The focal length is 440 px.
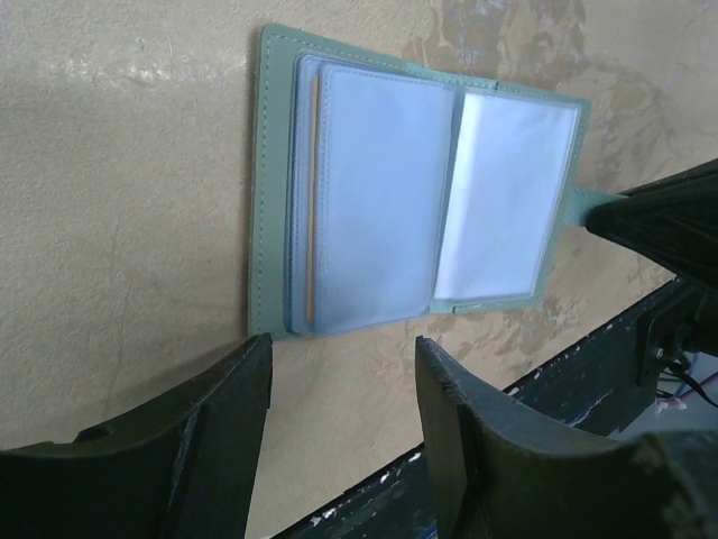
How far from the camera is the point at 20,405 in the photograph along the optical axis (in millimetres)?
124

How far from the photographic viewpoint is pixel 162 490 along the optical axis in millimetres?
66

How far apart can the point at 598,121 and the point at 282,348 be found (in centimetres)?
22.1

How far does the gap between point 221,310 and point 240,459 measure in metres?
0.06

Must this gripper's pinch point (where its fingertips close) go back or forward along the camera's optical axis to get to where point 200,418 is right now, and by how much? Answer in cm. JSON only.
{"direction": "back", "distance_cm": 6.6}

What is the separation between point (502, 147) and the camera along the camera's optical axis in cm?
18.3

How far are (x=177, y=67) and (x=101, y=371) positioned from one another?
9.4 cm

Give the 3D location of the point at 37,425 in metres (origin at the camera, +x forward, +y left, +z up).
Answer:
(0.128, 0.097, -0.045)

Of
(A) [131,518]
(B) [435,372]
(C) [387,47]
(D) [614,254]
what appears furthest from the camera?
(D) [614,254]

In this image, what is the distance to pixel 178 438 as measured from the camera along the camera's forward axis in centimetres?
7.3

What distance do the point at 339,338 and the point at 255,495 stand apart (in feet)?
0.24

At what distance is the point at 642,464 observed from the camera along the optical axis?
0.04 meters

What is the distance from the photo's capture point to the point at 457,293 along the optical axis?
0.20 m

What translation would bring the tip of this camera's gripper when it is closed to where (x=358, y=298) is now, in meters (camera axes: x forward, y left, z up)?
(0.020, -0.005, 0.015)

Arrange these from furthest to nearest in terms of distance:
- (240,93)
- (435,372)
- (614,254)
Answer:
(614,254), (240,93), (435,372)

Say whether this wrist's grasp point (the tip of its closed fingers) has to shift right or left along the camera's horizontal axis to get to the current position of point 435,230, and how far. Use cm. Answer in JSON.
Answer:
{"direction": "right", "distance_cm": 3.7}

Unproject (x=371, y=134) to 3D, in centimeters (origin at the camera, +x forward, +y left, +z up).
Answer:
(15.2, -0.2, 4.8)

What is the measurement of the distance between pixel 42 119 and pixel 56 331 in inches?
2.28

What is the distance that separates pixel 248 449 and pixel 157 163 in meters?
0.09

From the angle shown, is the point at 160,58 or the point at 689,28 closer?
the point at 160,58

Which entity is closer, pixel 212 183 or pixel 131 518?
pixel 131 518

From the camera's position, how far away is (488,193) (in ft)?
0.62

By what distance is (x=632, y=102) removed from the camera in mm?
268

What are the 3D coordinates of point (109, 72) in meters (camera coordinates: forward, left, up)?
(0.115, 0.068, 0.053)

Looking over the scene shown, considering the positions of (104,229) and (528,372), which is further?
(528,372)

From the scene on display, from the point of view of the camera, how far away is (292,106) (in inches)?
5.65

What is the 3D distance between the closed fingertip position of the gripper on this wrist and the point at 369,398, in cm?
6.7
